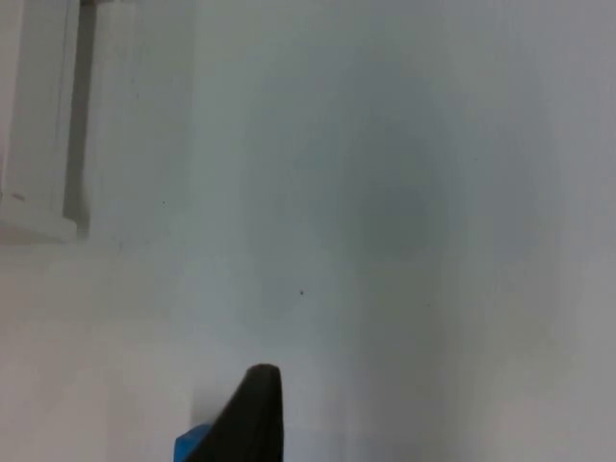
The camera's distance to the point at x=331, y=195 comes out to 14.1 inches.
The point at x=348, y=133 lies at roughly 14.3 inches from the camera.
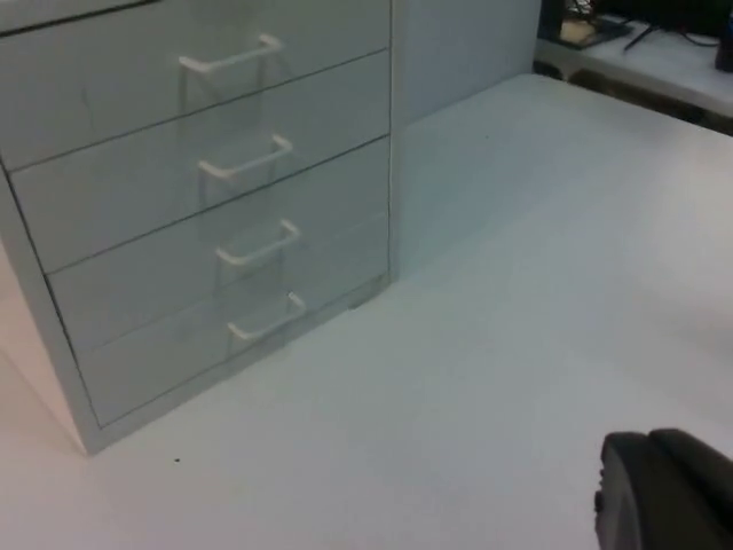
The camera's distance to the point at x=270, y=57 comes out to 19.7 inches.
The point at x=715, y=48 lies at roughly 47.9 inches from the camera.
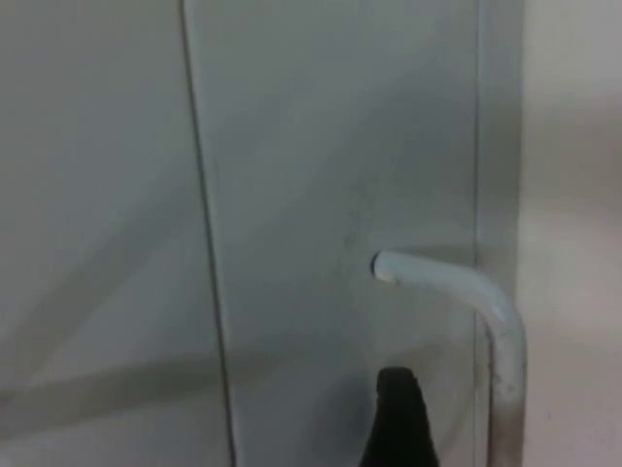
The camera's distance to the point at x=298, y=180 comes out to 4.1 inches.
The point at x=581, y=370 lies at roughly 6.1 inches from the camera.
